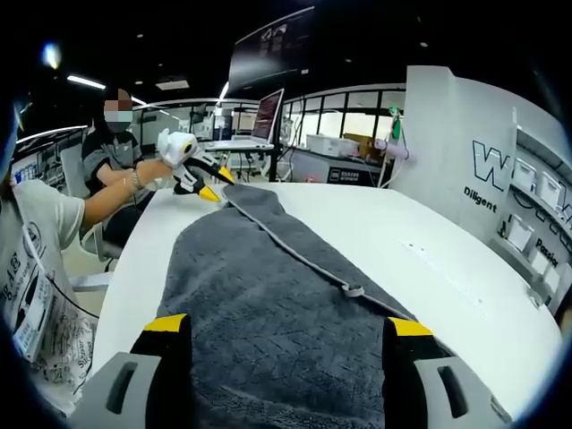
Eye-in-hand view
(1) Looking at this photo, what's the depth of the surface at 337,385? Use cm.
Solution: 11.1 cm from the camera.
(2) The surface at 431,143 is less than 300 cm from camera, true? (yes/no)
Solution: Yes
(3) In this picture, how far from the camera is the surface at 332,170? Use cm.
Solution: The surface at 332,170 sits about 215.1 cm away.
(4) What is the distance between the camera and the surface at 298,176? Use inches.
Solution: Maybe 105.6 in.
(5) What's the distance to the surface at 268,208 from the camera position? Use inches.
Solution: I'd say 15.1 in.
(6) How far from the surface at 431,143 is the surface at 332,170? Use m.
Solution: It comes to 1.446 m.
